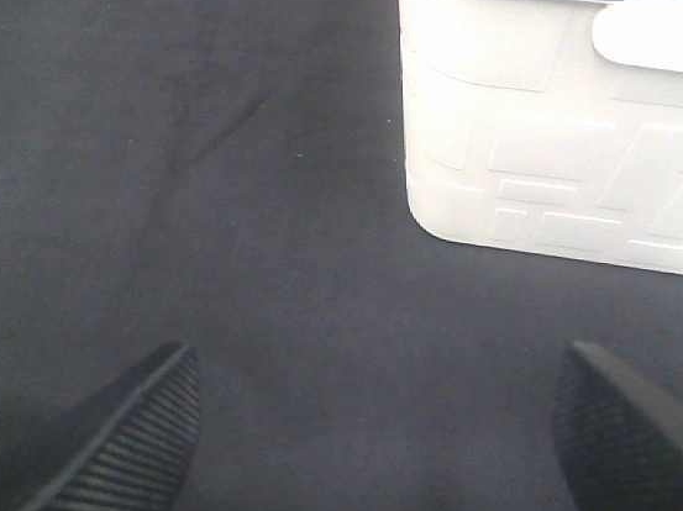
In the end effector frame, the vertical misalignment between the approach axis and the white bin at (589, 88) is 37 millimeters up.
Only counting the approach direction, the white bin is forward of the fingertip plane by 140 millimeters.
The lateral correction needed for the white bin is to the right.
